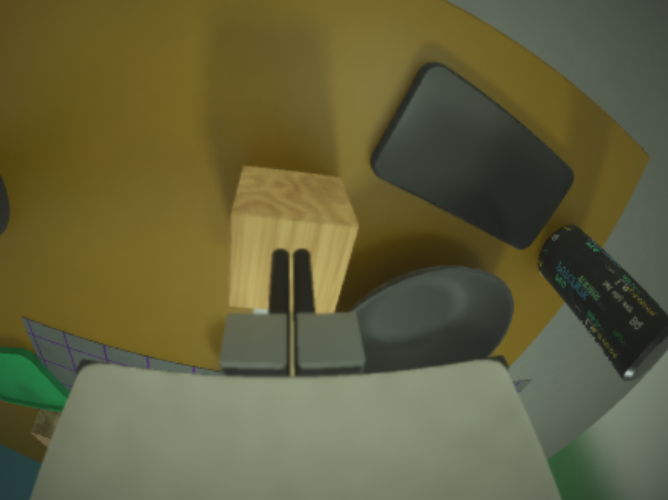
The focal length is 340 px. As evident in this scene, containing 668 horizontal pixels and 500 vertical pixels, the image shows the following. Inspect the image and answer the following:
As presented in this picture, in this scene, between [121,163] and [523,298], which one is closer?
[121,163]

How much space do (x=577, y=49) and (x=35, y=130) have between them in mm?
1200

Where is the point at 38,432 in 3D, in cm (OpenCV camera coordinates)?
(-38.5, 26.9, 30.0)

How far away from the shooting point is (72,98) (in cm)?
14.4

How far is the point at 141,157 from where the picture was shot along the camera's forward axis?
0.570ft

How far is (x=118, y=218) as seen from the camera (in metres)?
0.194

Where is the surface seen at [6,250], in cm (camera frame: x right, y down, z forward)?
(-26.7, 1.1, 19.3)

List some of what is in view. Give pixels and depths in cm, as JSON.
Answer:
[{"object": "bowl", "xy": [433, 319], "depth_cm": 28.1}, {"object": "tray", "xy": [14, 375], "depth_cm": 28.7}, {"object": "cube", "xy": [289, 224], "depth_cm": 14.9}, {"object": "can", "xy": [606, 302], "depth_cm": 18.8}, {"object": "phone", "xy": [470, 157], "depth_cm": 19.5}]

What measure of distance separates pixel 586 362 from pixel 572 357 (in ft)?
0.938

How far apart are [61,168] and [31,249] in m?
0.088

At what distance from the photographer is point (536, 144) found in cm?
19.6

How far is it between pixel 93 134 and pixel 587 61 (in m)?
1.210

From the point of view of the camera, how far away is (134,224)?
0.650 feet

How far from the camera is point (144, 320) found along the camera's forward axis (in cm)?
24.8

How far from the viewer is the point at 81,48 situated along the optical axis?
0.129 meters

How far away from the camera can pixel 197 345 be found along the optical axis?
0.886 feet
